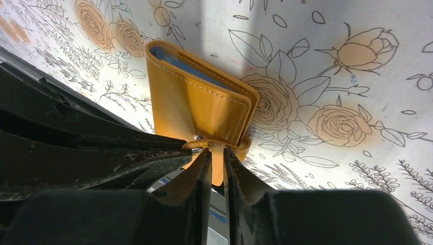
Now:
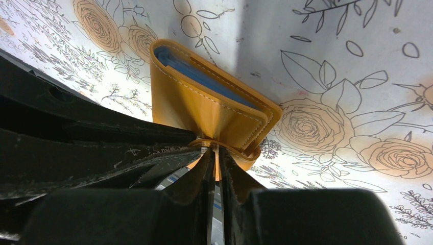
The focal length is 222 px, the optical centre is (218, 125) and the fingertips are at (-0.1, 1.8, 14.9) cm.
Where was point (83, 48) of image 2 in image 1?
[83, 47]
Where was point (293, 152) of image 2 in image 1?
[256, 133]
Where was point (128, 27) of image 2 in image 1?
[117, 23]
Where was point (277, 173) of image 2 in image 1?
[248, 159]
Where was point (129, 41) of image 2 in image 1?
[118, 36]
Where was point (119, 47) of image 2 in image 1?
[111, 43]
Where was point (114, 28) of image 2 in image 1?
[106, 26]
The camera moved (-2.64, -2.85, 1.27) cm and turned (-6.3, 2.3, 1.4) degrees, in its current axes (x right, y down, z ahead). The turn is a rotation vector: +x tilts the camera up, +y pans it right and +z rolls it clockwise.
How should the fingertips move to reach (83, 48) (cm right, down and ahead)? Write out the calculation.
Same point in image 1: (83, 47)
Lens distortion: small
Without the rotation = (83, 47) rotated by (6.3, -2.3, -1.4) degrees = (61, 20)
Disparity in y = 20 - 48 = -28 px
Pixels from centre = 20 - 125 = -105 px
Depth = (focal length * move down - pixels from centre * move ahead) / disparity = (222 * (-2.85) - (-105) * 1.27) / (-28) = (-632.7 - (-133.35)) / (-28) = -499.35 / (-28) = 17.8 cm
Right of the camera ≈ -11.0 cm
Down from the camera ≈ -6.3 cm
From the fingertips = (right, down, depth) - fingertips = (-11.0, -6.3, 17.8) - (-0.1, 1.8, 14.9) = (-10.9, -8.1, 2.9) cm
If I closed now, would that point be between the fingertips? no
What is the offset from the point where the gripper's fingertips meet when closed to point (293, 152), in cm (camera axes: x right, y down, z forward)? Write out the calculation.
Same point in image 1: (256, 133)
Lens distortion: small
Without the rotation = (256, 133) rotated by (6.3, -2.3, -1.4) degrees = (247, 108)
Disparity in x = 247 - 293 = -46 px
Pixels from centre = 247 - 218 = 29 px
Depth = (focal length * move right - pixels from centre * move ahead) / disparity = (222 * (-2.64) - 29 * 1.27) / (-46) = (-586.08 - 36.83) / (-46) = -622.91 / (-46) = 13.5 cm
Right of the camera = (x - centre x) * depth / focal length = (293 - 218) * 13.5 / 222 = 4.6 cm
Down from the camera = (y - centre y) * depth / focal length = (152 - 125) * 13.5 / 222 = 1.6 cm
From the fingertips = (right, down, depth) - fingertips = (4.6, 1.6, 13.5) - (-0.1, 1.8, 14.9) = (4.7, -0.2, -1.4) cm
If I closed now, would that point be between the fingertips? maybe
